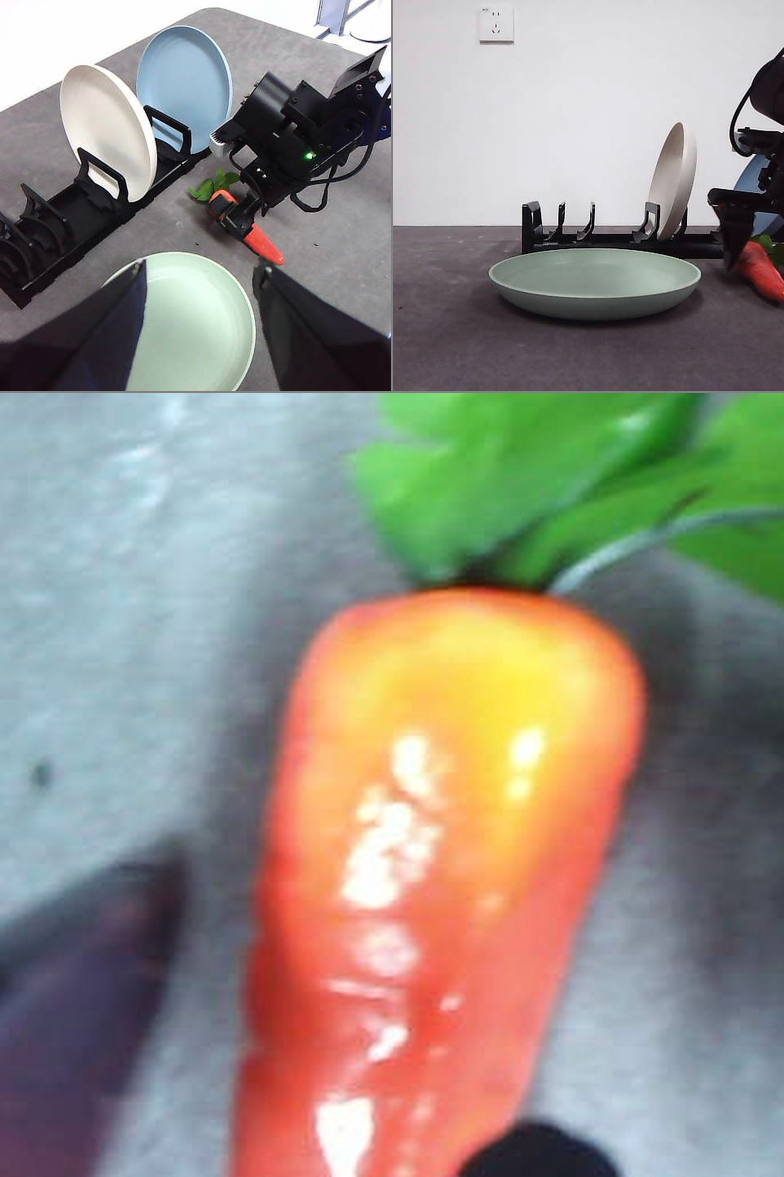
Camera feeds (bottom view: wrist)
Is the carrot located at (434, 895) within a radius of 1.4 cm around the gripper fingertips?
No.

